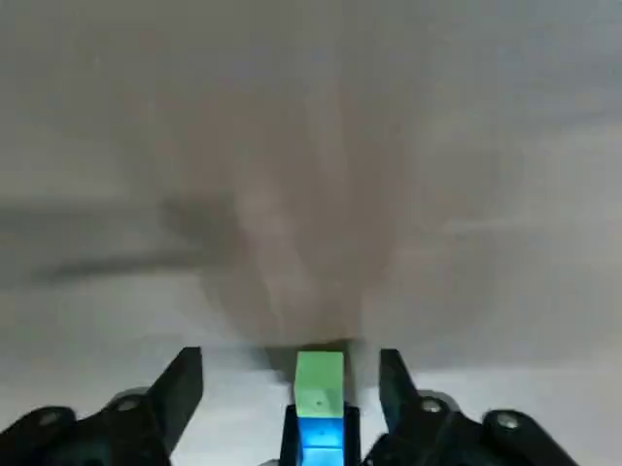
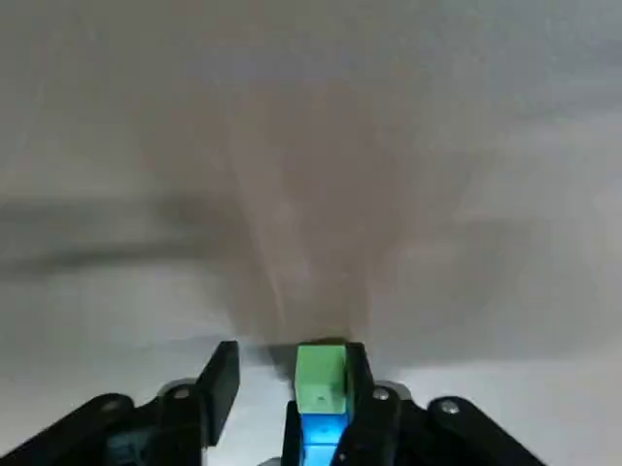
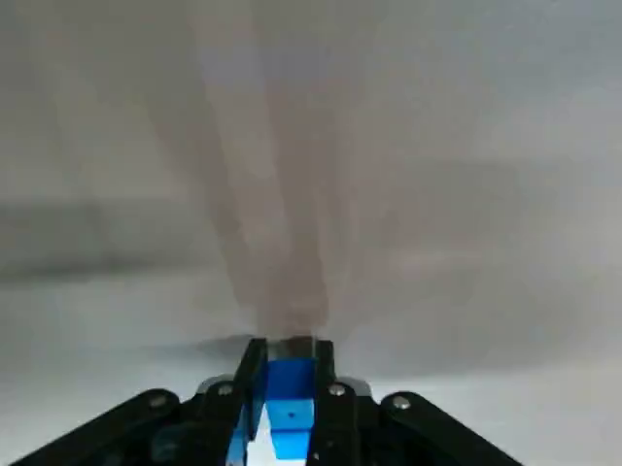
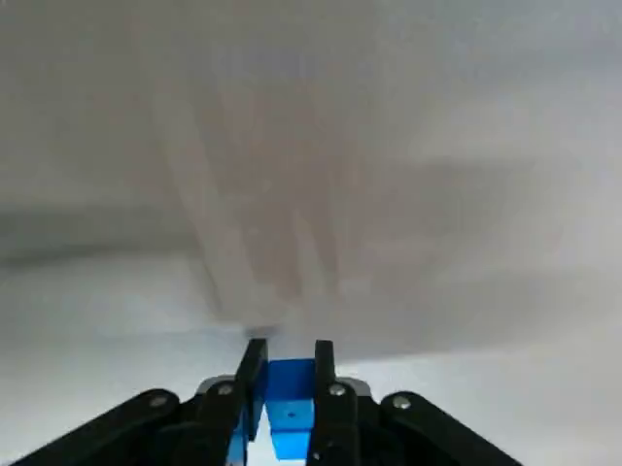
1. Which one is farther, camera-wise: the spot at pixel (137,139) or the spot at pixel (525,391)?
the spot at pixel (525,391)
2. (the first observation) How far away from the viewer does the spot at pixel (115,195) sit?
~13.7 cm
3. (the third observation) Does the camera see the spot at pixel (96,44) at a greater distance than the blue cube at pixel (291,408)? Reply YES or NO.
NO
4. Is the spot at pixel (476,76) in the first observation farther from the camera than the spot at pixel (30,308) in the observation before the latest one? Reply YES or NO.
NO
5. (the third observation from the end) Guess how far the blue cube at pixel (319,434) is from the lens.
~14.4 cm
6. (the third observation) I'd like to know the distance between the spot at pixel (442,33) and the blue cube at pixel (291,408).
~13.4 cm
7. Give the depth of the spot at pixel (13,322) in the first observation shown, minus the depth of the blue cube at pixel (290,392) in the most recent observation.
3.2 cm
